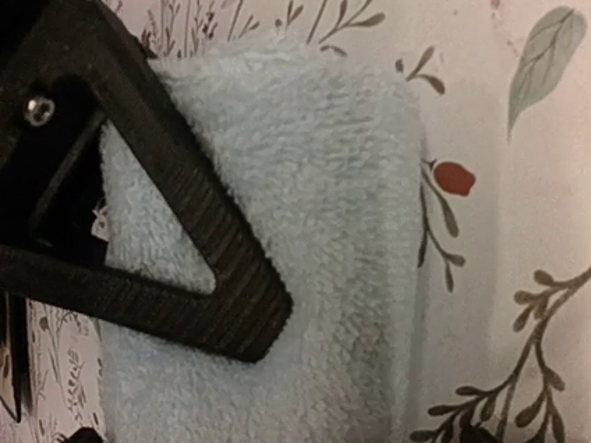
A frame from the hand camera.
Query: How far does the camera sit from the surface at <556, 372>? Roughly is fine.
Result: 84 mm
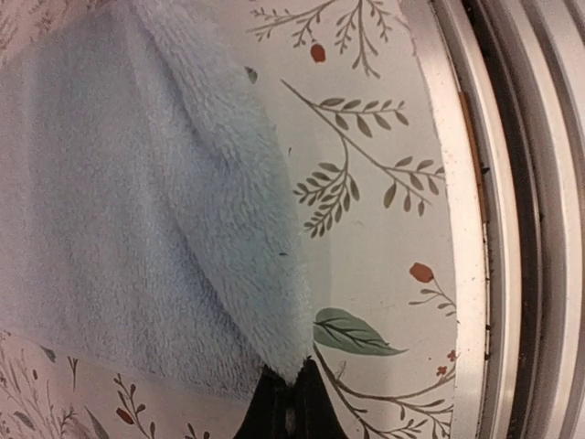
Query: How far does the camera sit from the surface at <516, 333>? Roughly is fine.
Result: 97 mm
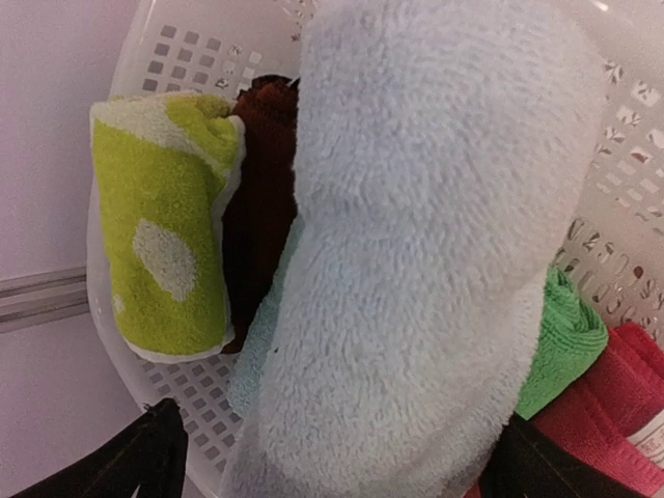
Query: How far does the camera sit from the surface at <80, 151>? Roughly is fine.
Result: 215 mm
